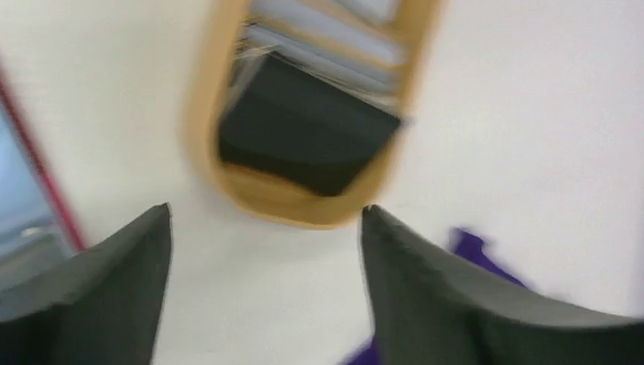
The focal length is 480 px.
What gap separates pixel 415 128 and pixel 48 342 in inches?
10.32

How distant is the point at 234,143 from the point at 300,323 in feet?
0.433

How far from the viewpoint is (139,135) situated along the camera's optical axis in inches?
8.28

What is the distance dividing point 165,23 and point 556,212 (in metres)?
0.337

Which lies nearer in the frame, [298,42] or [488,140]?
[298,42]

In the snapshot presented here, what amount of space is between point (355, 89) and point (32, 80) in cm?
14.0

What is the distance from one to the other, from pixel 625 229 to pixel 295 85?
0.406 m

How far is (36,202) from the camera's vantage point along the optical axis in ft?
0.613

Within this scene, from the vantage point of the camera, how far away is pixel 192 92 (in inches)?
8.63

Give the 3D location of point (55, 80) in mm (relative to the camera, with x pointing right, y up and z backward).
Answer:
(-111, 42, -186)

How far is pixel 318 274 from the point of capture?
284 millimetres

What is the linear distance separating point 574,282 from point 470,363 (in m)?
0.422

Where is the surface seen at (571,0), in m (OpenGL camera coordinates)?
(0.179, 0.132, -0.360)

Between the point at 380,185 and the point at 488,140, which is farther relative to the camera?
the point at 488,140

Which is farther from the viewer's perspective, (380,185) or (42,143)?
(380,185)

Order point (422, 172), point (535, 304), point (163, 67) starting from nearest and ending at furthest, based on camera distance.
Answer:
point (535, 304) → point (163, 67) → point (422, 172)

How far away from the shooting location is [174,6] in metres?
0.207

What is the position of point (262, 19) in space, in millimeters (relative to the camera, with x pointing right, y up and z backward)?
(-25, 68, -195)

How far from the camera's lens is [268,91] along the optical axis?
19.2 centimetres

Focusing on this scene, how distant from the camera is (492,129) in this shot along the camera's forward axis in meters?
0.342

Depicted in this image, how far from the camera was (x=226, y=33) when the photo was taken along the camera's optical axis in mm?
196

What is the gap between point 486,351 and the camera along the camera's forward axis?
2.66 inches

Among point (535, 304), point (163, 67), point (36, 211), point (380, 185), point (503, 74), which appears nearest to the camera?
point (535, 304)
